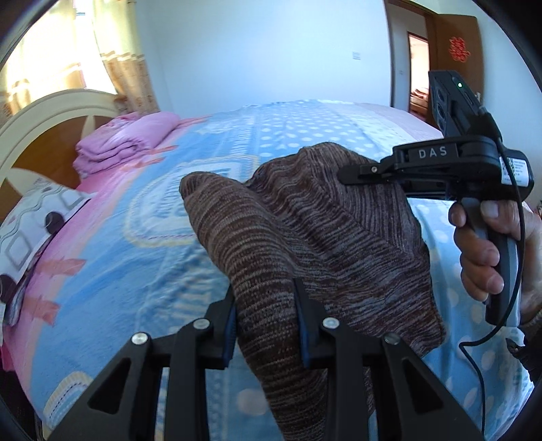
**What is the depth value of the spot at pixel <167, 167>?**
about 56.8 centimetres

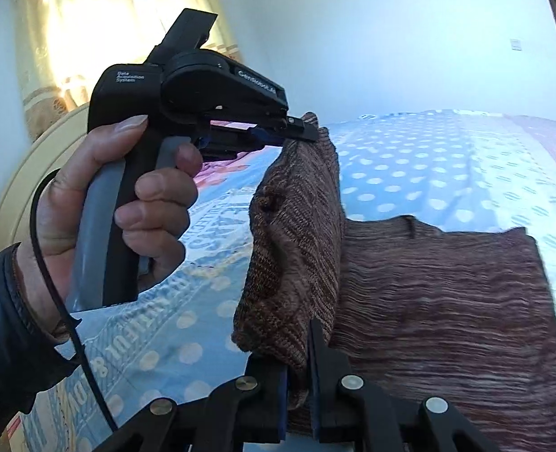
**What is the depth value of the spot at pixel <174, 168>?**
about 13.8 centimetres

